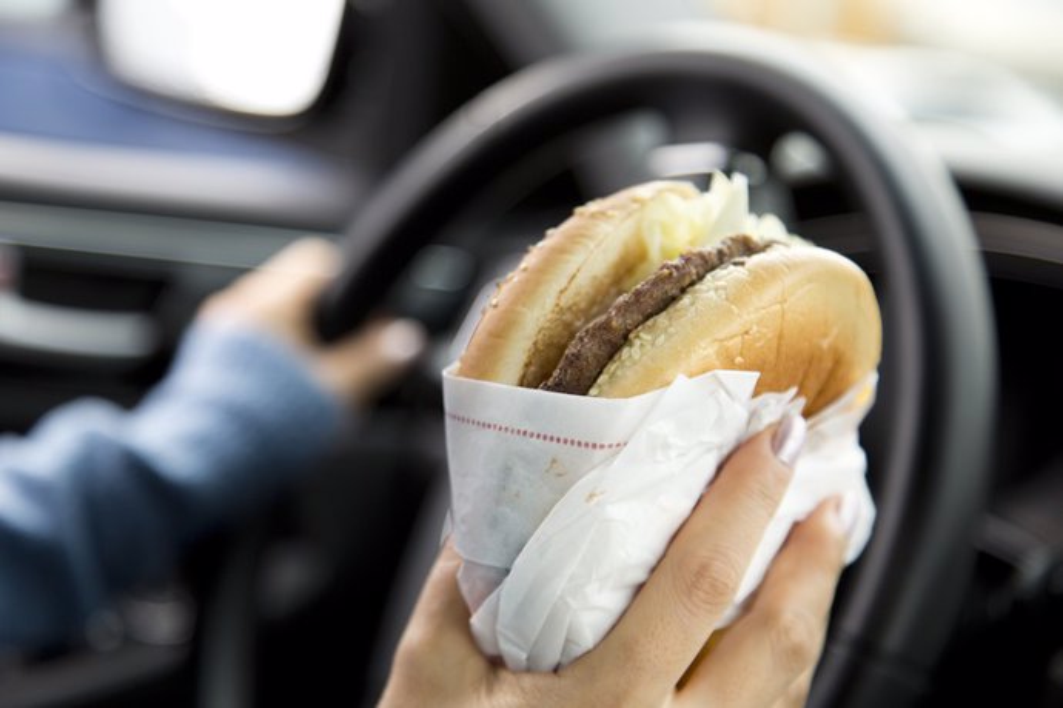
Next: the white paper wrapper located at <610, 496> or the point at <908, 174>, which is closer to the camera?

white paper wrapper located at <610, 496>

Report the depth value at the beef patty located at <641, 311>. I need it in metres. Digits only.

0.52

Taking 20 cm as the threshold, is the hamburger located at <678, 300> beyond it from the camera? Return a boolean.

True

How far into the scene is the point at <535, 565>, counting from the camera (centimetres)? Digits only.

53

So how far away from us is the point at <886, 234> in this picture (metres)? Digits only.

0.66

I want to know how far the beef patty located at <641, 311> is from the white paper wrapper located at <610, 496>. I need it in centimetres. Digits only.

5

